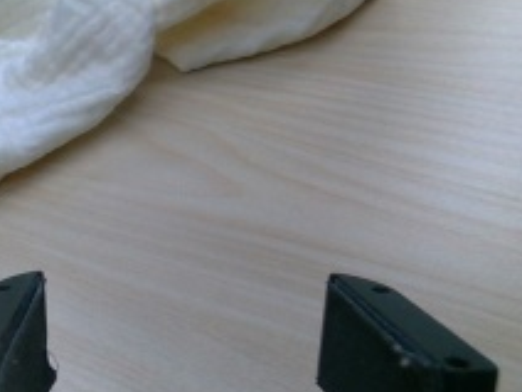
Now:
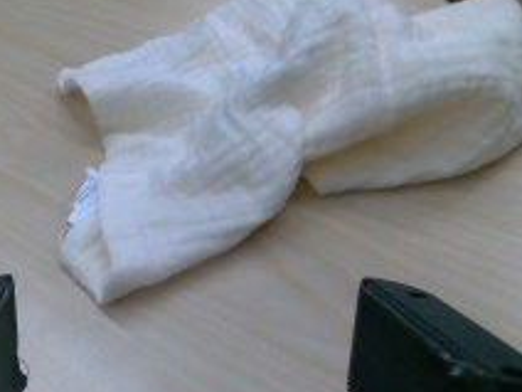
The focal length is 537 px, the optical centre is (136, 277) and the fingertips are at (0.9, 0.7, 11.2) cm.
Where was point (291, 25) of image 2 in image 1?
out of view
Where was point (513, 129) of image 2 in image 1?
out of view
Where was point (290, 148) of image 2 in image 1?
[140, 14]
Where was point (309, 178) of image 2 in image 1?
[167, 56]
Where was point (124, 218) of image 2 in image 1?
out of view
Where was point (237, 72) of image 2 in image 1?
out of view
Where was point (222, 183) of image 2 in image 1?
[77, 62]
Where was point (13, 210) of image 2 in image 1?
out of view
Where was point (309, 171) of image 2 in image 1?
[166, 46]
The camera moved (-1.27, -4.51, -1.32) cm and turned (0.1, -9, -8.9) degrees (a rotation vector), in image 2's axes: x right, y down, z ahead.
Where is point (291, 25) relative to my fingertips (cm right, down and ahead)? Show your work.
In image 1: out of view, so can't triangulate
Depth ≈ 22.5 cm
Right of the camera = (x − centre x) × depth / focal length = (291 − 136) × 22.5 / 537 = 6.5 cm
Down from the camera = (y − centre y) × depth / focal length = (25 − 277) × 22.5 / 537 = -10.6 cm
From the fingertips = (right, down, depth) − fingertips = (6.5, -10.6, 22.5) − (0.9, 0.7, 11.2) = (5.6, -11.3, 11.3) cm
Between the fingers? no
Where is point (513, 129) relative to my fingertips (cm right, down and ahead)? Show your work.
In image 1: out of view, so can't triangulate
Depth ≈ 22.8 cm
Right of the camera ≈ 16.2 cm
Down from the camera ≈ -6.4 cm
From the fingertips = (right, down, depth) − fingertips = (16.2, -6.4, 22.8) − (0.9, 0.7, 11.2) = (15.3, -7.1, 11.6) cm
Between the fingers? no
